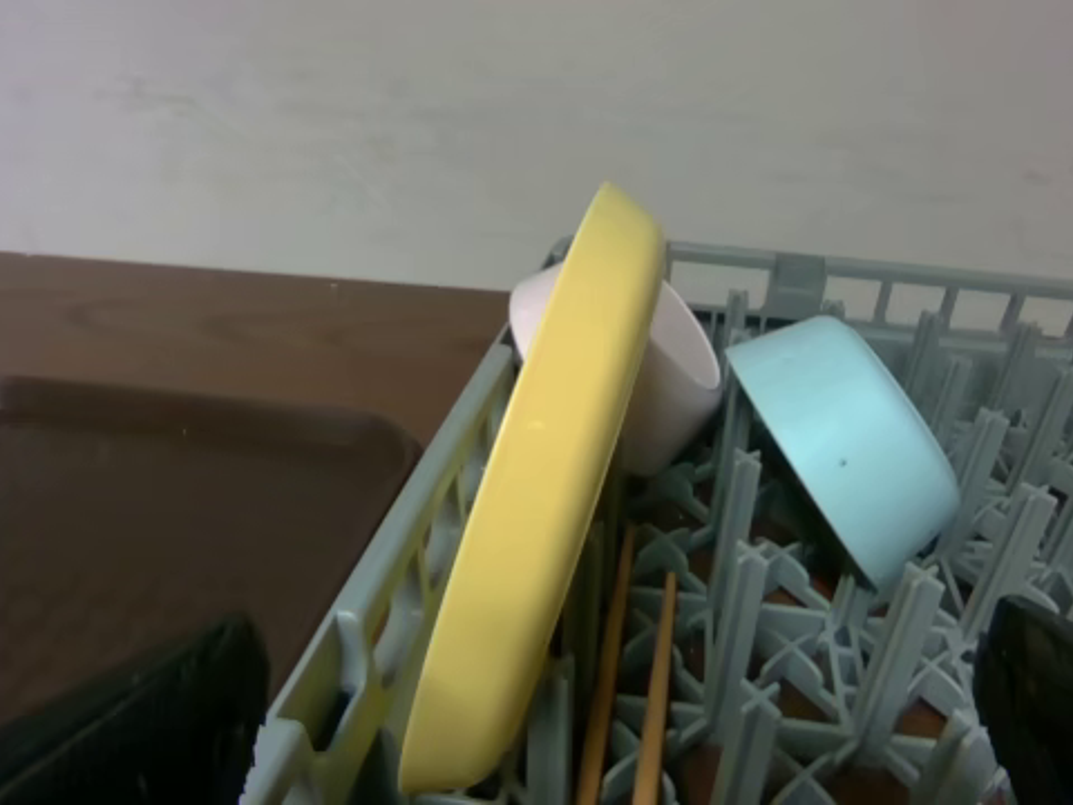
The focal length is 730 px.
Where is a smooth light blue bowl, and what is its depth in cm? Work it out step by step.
Position in the image: (832, 405)
Edges: (784, 330), (922, 546)
Size in pixels = √((922 − 784)² + (546 − 330)²) = 256 px
Actual size ≈ 10.0 cm
Distance = focal length × actual size / size in pixels = 730 × 10.0 / 256 = 28.5 cm
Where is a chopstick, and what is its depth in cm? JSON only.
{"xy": [653, 725], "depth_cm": 24.3}
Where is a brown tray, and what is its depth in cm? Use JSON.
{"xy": [121, 513], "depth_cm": 35.7}
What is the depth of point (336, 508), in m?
0.370
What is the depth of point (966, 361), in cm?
44.3
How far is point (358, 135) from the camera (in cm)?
56.1
